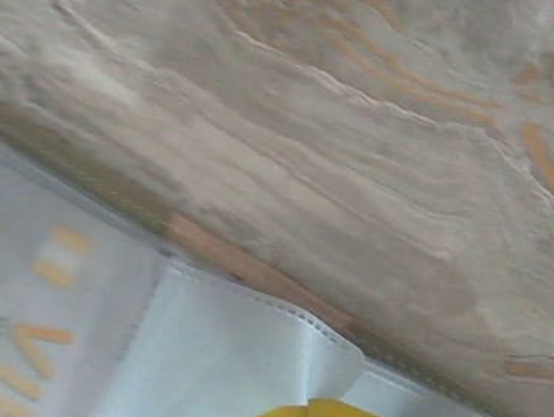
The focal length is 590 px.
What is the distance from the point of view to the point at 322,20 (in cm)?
12.7

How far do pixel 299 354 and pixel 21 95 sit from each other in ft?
0.276

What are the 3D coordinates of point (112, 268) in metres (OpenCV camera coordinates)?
(-0.036, 0.013, 0.130)

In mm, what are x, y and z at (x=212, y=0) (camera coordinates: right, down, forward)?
(-14, -46, 130)

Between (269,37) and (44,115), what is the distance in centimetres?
5.3

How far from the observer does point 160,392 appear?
0.122m

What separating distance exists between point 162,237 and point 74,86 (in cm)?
3.9

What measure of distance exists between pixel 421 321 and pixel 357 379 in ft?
0.060

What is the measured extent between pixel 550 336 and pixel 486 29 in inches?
2.58

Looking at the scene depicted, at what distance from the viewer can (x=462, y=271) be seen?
121 mm

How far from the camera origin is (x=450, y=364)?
12.1cm

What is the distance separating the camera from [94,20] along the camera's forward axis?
133mm

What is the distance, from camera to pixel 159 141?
130 millimetres

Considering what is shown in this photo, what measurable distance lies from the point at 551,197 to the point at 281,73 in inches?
2.47

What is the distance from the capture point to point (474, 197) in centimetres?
12.2

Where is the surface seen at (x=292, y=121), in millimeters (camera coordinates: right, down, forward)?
(3, -19, 127)

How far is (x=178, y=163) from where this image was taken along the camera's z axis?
12.9 cm

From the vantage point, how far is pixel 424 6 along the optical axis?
0.409ft
